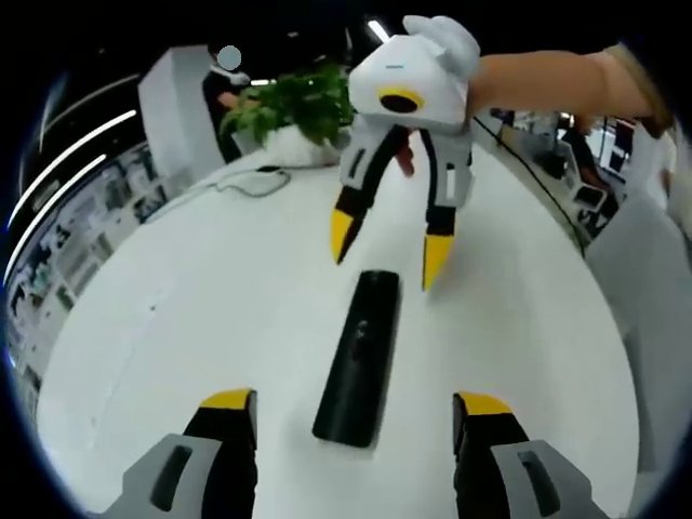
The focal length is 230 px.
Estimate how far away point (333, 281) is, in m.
0.23
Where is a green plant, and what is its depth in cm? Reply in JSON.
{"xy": [308, 100], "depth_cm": 38.8}
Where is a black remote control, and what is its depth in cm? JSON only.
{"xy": [347, 418], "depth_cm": 12.5}
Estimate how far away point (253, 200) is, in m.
0.44
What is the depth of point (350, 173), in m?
0.17
